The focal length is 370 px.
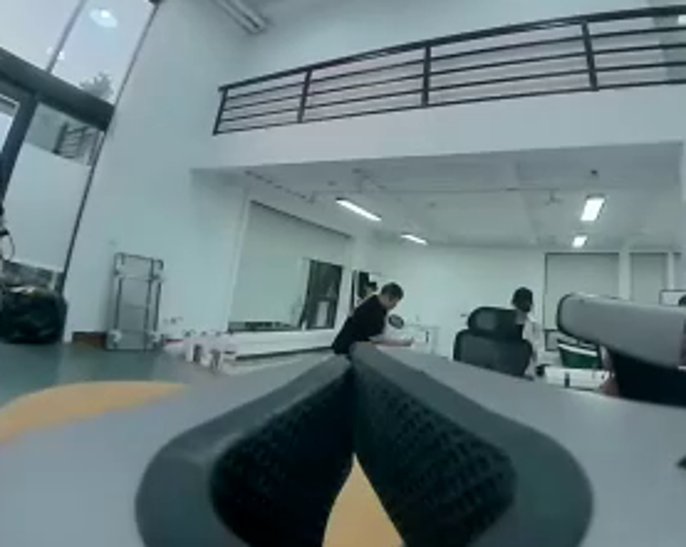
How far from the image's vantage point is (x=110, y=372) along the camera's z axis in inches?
121.42

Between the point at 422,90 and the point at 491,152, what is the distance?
0.951 meters

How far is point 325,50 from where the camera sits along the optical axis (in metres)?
3.752

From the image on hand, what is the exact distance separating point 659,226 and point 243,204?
19.889ft

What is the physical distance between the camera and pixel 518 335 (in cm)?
183.6

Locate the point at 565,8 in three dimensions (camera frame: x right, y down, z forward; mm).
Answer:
(2035, -2227, 2452)

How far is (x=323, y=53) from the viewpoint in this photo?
147.85 inches

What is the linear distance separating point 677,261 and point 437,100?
5849mm

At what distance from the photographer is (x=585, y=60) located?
7.707 ft

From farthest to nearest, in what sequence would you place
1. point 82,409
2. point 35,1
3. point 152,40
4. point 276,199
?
1. point 276,199
2. point 152,40
3. point 35,1
4. point 82,409

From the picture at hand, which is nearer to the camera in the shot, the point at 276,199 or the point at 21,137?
the point at 21,137

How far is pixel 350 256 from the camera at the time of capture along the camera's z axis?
7956mm

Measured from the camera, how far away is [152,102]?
149.70 inches

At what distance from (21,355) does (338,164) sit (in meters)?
3.251

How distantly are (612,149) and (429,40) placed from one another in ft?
6.289

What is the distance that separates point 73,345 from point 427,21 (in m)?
4.924

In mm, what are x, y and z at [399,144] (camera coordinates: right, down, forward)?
(483, -1061, 2966)

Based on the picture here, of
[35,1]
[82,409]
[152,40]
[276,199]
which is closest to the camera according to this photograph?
[82,409]

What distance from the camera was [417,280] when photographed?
7189mm

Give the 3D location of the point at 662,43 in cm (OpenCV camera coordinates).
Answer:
(263.9, -167.3, 207.0)

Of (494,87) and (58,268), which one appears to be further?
(58,268)

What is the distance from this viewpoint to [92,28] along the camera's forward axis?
3.108 metres

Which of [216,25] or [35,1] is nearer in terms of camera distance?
[35,1]
